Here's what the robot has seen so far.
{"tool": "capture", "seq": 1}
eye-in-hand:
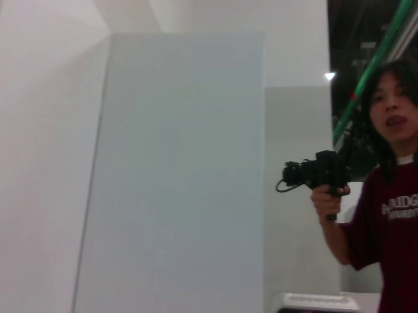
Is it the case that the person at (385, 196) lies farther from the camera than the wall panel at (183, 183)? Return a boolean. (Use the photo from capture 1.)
true
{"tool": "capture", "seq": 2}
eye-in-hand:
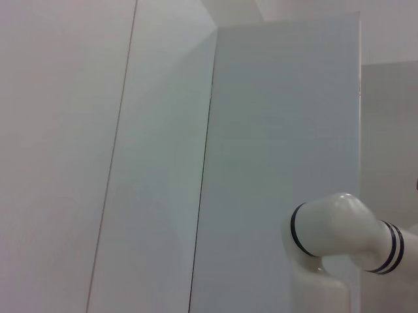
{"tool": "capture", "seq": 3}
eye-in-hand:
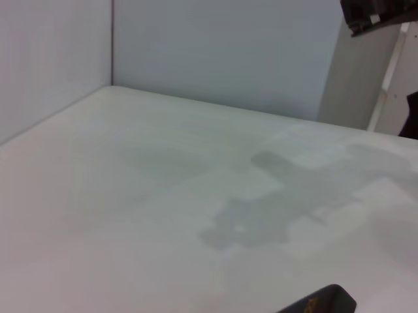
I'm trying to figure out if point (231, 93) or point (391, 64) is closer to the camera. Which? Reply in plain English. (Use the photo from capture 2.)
It looks like point (231, 93) is nearer.
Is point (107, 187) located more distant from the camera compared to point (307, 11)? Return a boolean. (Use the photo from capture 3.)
false
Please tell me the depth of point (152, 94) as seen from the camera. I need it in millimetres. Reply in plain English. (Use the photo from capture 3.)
I'd estimate 743 millimetres.
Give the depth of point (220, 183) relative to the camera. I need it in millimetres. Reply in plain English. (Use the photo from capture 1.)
The depth is 903 millimetres.
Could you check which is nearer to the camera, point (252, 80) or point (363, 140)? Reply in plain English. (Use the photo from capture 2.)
Point (252, 80) is closer.
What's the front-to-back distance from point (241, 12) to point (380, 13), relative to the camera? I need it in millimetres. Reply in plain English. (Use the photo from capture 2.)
Close to 632 millimetres.
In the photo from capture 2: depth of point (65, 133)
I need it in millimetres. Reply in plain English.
Around 619 millimetres.
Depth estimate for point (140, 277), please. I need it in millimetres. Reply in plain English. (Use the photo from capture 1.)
Roughly 855 millimetres from the viewpoint.
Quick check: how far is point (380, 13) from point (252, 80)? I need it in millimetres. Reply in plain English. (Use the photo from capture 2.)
Estimated: 1376 millimetres.
